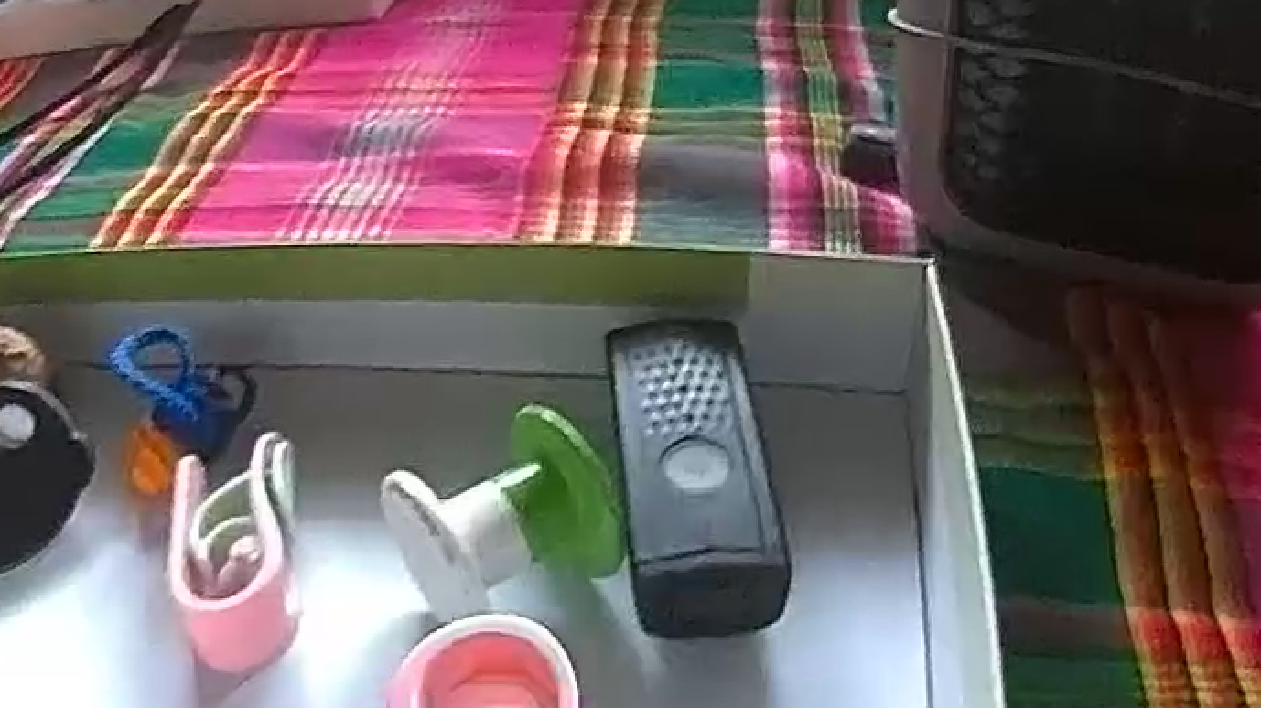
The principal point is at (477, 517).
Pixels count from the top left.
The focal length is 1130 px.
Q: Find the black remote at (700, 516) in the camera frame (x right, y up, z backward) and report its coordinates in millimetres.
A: (38, 0, -186)
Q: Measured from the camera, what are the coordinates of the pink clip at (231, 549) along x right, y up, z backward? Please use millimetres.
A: (-44, -6, -202)
